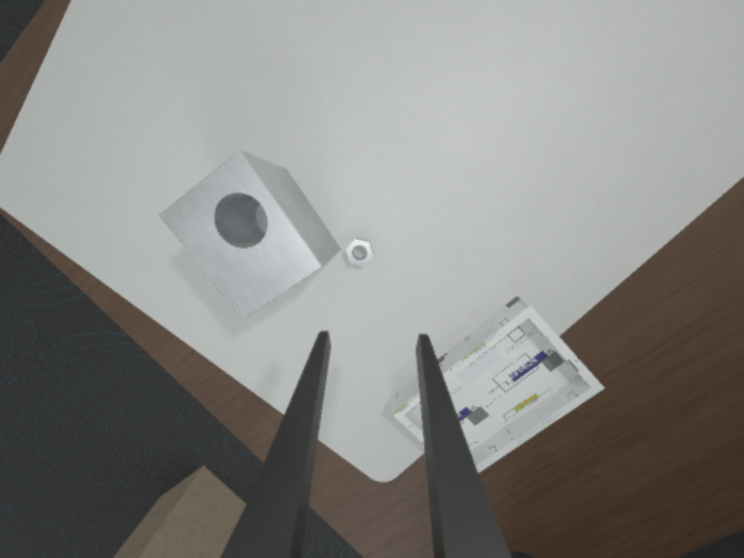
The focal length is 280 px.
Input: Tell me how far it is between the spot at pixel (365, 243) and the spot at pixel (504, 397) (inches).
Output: About 7.2 inches
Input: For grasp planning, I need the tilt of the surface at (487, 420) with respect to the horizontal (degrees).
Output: About 0°
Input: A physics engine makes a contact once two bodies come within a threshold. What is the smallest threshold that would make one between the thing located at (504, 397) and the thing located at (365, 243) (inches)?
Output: About 4.2 inches
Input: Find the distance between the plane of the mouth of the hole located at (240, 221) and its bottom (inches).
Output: About 2.1 inches
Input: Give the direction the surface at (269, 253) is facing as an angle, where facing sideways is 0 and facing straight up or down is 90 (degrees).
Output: About 90°
